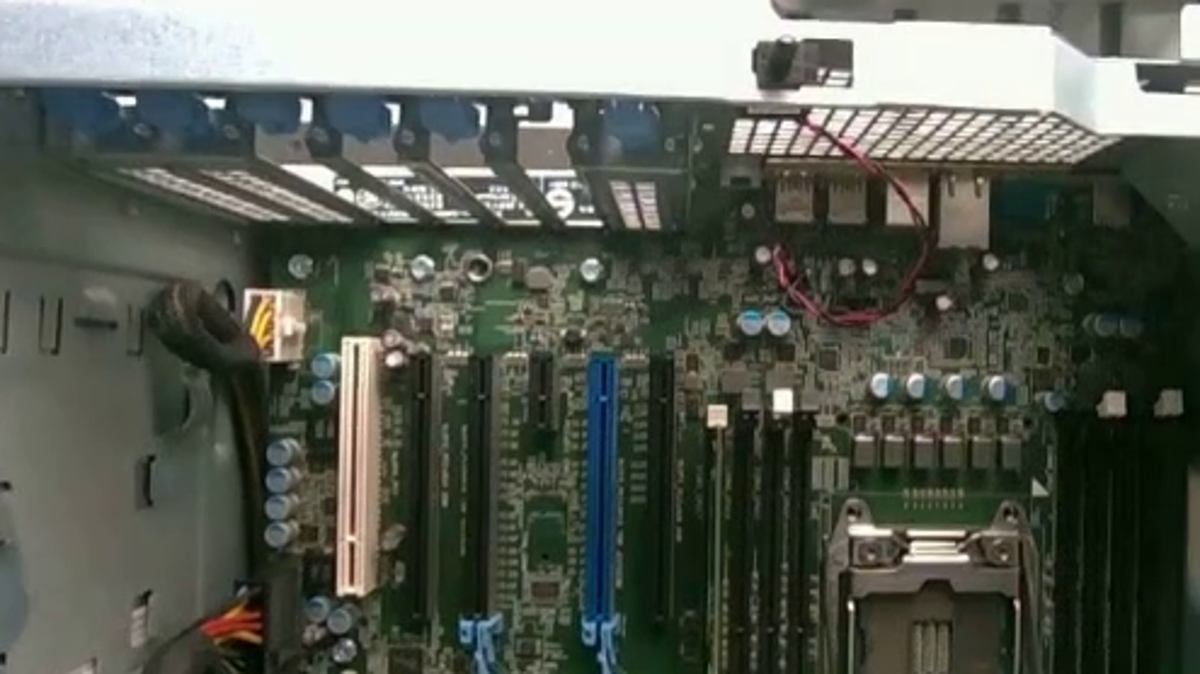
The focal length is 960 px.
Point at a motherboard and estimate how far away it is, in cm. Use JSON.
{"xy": [607, 505], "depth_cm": 32.8}
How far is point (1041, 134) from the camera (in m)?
0.271
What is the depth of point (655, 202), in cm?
27.1
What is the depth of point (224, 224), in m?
0.313
